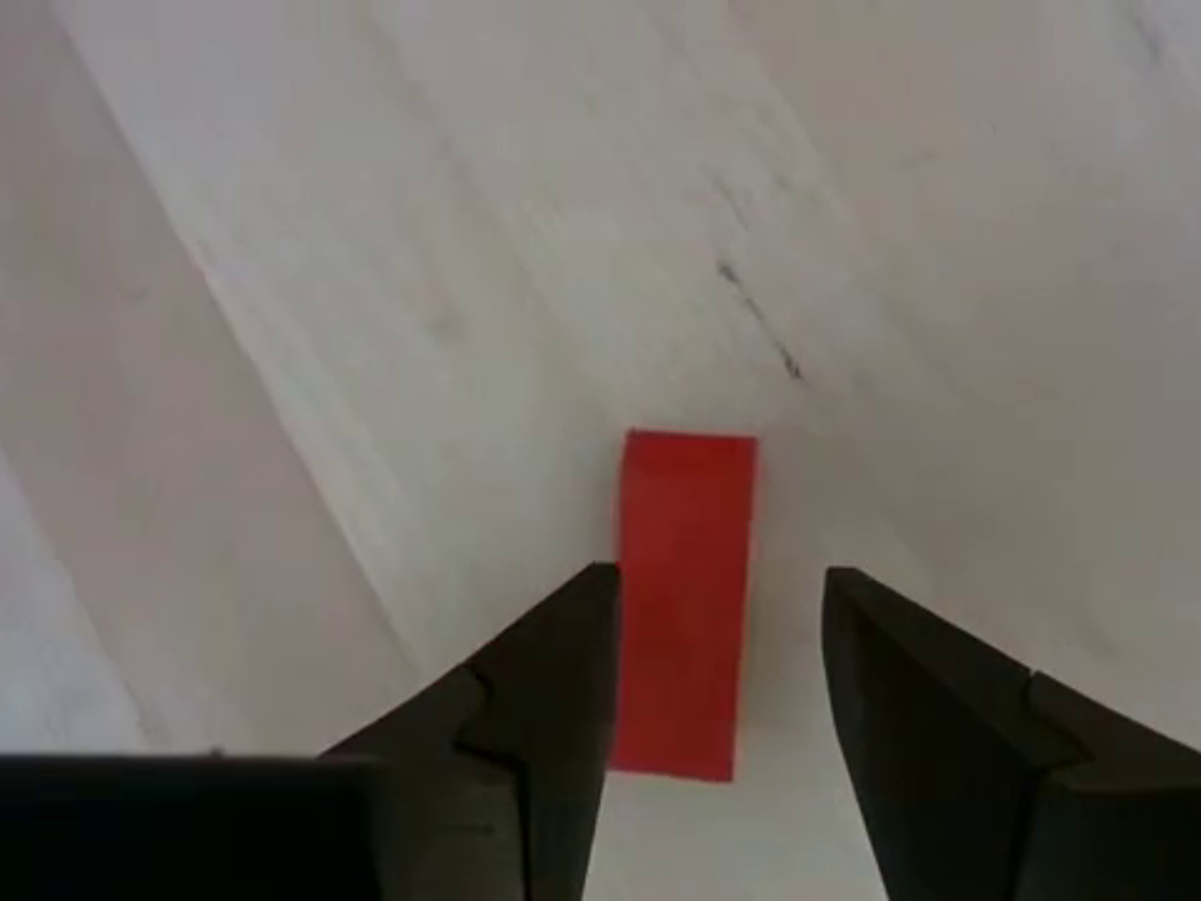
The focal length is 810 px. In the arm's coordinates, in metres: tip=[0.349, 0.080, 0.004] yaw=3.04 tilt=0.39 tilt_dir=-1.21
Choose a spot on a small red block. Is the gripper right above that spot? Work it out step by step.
Small red block: pixel (684, 596)
Where the gripper would land: (721, 593)
Offset right in the picture ≈ -0.005 m
Offset up in the picture ≈ -0.001 m
Picture right, in the arm's axes = (cos(yaw), sin(yaw)) = (cos(3.04), sin(3.04)) = (-0.995, 0.101)
Picture up, in the arm's axes = (-sin(yaw), cos(yaw)) = (-0.101, -0.995)
Move = offset right · picture right + offset up · picture up = -0.005 · (-0.995, 0.101) + (-0.001) · (-0.101, -0.995) = (0.005, 0.000) m
Goal = tip + move = (0.349, 0.080) + (0.005, 0.000) = (0.354, 0.080) m
Distance to move = √(0.005² + 0.000²) = 0.005 m
Lined up (within 0.02 m)? 0.005 < 0.02, so yes
